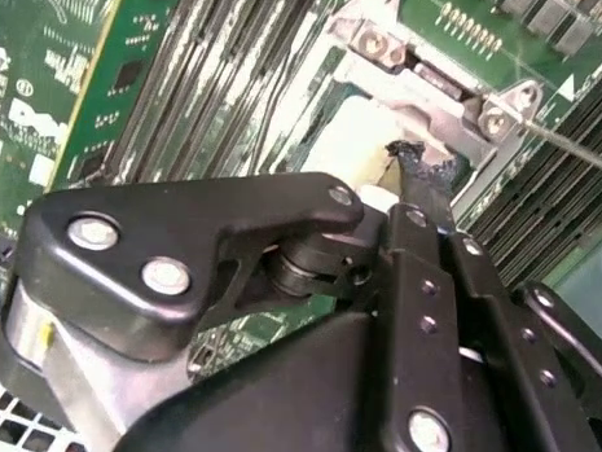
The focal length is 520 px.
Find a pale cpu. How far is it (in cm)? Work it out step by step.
Location: (345, 134)
Opposite edges: (323, 127), (386, 163)
Size in the image = sqrt((386 - 323)**2 + (163 - 127)**2) = 73 px
Physical size ~ 2.3 cm
Depth = focal length * physical size / size in the image = 520 * 2.3 / 73 = 16.4 cm
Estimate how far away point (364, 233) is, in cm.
11.7
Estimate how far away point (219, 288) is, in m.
0.095
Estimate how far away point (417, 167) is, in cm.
15.6
